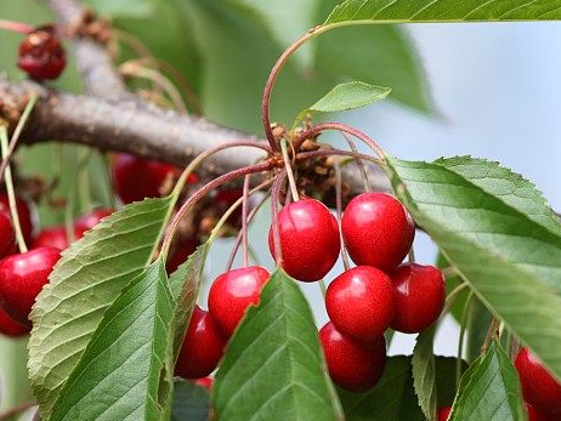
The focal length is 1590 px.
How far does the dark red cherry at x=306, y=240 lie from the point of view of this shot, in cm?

Maybe 41.3 centimetres.

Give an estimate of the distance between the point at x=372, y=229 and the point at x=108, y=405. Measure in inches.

Best guess: 3.2 inches.

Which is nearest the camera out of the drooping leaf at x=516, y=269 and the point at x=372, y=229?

The drooping leaf at x=516, y=269 is nearer.

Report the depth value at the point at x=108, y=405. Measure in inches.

I'd say 15.9 inches.

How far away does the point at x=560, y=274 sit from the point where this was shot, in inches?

Roughly 14.8 inches.

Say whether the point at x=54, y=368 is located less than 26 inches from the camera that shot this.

Yes

